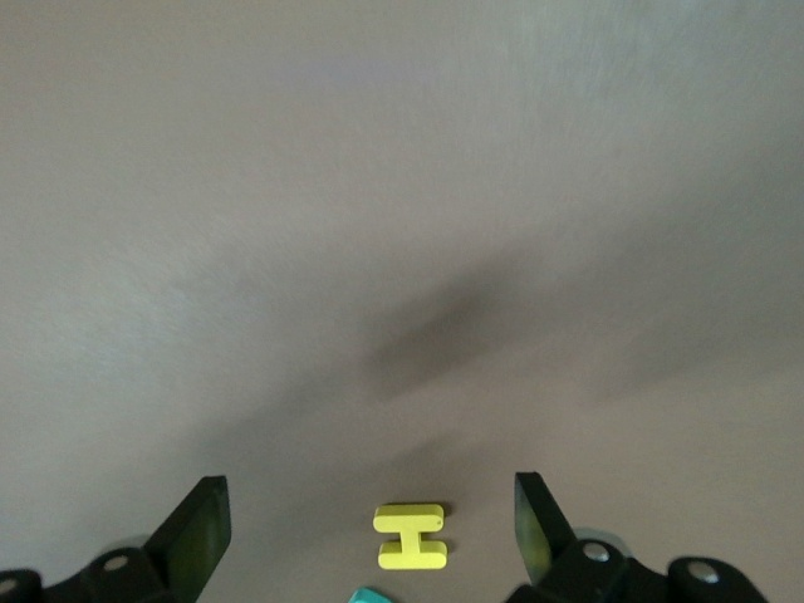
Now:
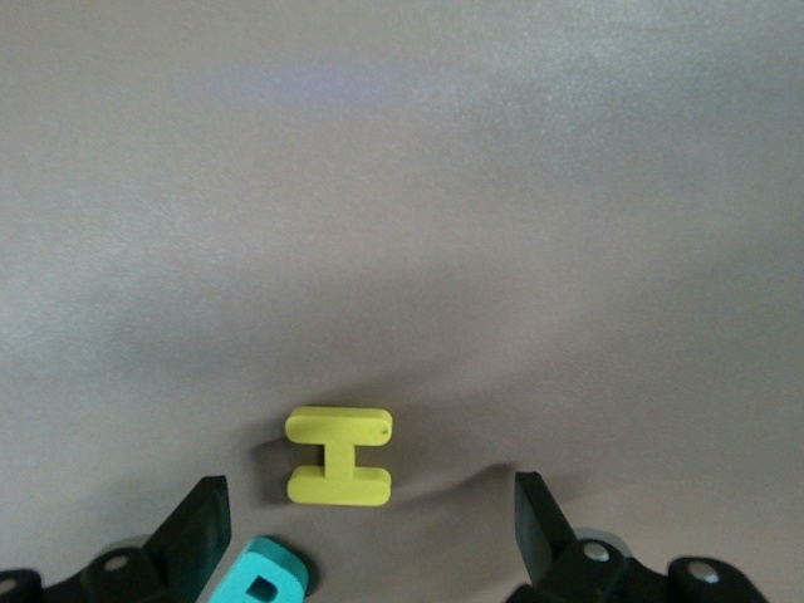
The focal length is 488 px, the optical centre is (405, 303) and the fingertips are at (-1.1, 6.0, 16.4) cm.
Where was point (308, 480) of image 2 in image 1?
[391, 555]
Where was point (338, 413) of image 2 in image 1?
[407, 511]
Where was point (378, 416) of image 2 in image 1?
[434, 512]
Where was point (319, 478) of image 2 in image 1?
[398, 553]
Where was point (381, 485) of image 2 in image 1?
[439, 556]
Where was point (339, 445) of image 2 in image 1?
[409, 532]
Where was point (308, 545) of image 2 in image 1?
[395, 593]
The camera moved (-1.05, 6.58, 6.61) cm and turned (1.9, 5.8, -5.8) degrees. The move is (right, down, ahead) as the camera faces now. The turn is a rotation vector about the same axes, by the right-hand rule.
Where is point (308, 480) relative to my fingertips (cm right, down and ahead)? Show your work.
Same point in image 1: (391, 555)
Lens distortion: small
With the camera's turn undone = (391, 555) rotated by (-1.9, -5.8, 5.8) degrees = (314, 573)
Shift in y = 573 − 480 = 93 px
Pixels from centre = 573 − 303 = 270 px
Depth = (focal length × move down − pixels from centre × move ahead) ÷ shift = (488 × 6.58 − 270 × 6.61) ÷ 93 = (3211.04 − 1784.7) ÷ 93 = 1426.34 ÷ 93 = 15.3 cm
Right of the camera = (x − centre x) × depth ÷ focal length = (308 − 405) × 15.3 ÷ 488 = -3.0 cm
Down from the camera = (y − centre y) × depth ÷ focal length = (480 − 303) × 15.3 ÷ 488 = 5.5 cm
Offset = (right, down, depth) − fingertips = (-3.0, 5.5, 15.3) − (-1.1, 6.0, 16.4) = (-1.9, -0.5, -1.1) cm
Between the fingers? yes
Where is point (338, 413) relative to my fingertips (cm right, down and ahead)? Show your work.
Same point in image 1: (407, 511)
Lens distortion: small
With the camera's turn undone = (407, 511) rotated by (-1.9, -5.8, 5.8) degrees = (335, 529)
Shift in y = 529 − 413 = 116 px
Pixels from centre = 529 − 303 = 226 px
Depth = (focal length × move down − pixels from centre × move ahead) ÷ shift = (488 × 6.58 − 226 × 6.61) ÷ 116 = (3211.04 − 1493.86) ÷ 116 = 1717.18 ÷ 116 = 14.8 cm
Right of the camera = (x − centre x) × depth ÷ focal length = (338 − 405) × 14.8 ÷ 488 = -2.0 cm
Down from the camera = (y − centre y) × depth ÷ focal length = (413 − 303) × 14.8 ÷ 488 = 3.3 cm
Offset = (right, down, depth) − fingertips = (-2.0, 3.3, 14.8) − (-1.1, 6.0, 16.4) = (-0.9, -2.7, -1.6) cm
Between the fingers? no
